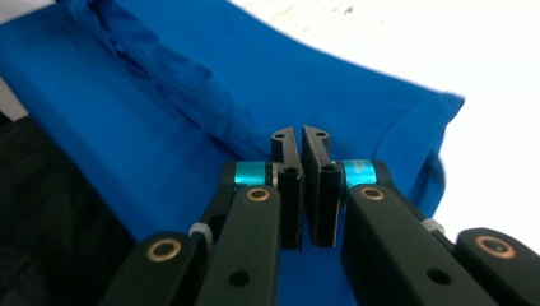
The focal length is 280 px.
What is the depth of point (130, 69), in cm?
19.2
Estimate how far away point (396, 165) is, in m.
0.149
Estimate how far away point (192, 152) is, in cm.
15.7
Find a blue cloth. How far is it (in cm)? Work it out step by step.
Location: (159, 86)
Edges: (37, 120), (450, 120)
Size in pixels = 450 − 37 = 413 px
True size ≈ 26.2 cm
Depth = focal length × true size ÷ size in pixels = 280 × 26.2 ÷ 413 = 17.8 cm
